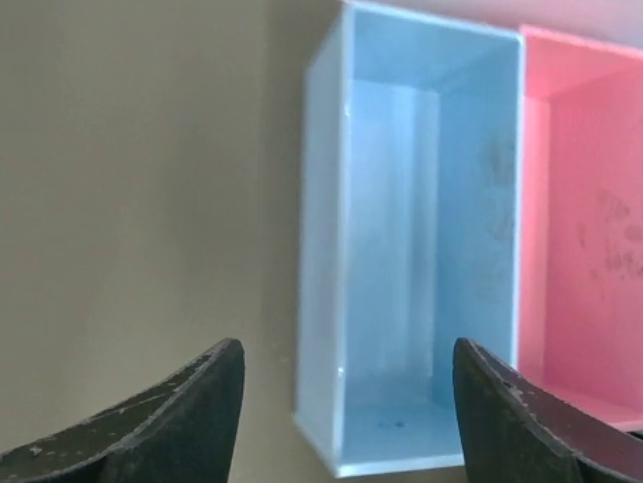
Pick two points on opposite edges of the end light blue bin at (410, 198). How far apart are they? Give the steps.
Actual span ≈ 16.7 cm
Edges: (402, 471), (417, 14)
Span in pixels = sqrt((417 - 402)^2 + (471 - 14)^2) = 457 px
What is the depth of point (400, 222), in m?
0.278
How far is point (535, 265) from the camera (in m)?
0.305
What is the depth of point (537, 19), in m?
0.263
